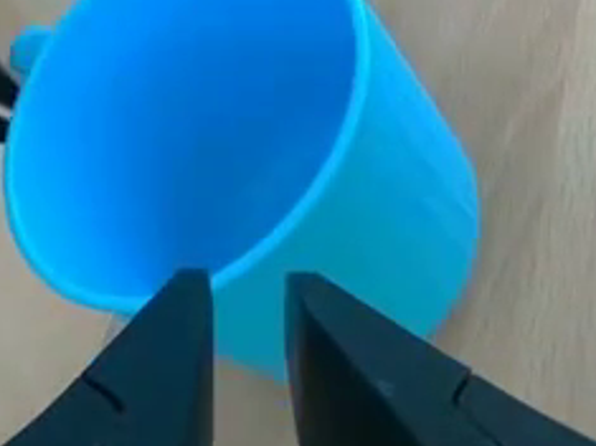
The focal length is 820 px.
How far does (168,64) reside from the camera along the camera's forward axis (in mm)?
201

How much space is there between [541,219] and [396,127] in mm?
76

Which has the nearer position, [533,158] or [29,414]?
[533,158]

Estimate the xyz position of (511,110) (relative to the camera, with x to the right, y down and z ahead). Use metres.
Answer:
(0.056, -0.031, 0.229)

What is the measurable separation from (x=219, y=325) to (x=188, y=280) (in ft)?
0.16

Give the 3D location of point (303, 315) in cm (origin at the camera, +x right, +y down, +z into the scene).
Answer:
(0.0, 1.1, 9.9)

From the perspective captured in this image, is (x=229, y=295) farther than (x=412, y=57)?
No

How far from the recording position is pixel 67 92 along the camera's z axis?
0.18 meters

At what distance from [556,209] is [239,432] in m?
0.10

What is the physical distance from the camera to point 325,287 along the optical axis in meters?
0.10

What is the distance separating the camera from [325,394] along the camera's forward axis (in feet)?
0.30

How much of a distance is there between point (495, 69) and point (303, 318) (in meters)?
0.15

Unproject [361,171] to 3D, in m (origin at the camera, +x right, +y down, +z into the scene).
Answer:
(0.010, -0.009, 0.143)

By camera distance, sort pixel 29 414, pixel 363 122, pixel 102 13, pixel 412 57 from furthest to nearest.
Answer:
pixel 29 414
pixel 412 57
pixel 102 13
pixel 363 122

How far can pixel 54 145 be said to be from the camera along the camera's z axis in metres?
0.18

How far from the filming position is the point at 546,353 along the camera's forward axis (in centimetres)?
20.1

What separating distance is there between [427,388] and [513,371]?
133mm

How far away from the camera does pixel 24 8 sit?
0.42m

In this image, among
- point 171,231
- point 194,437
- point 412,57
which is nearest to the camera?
point 194,437

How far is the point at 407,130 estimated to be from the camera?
0.16m

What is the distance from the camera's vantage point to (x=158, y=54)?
0.649 feet

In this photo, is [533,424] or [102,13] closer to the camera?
[533,424]
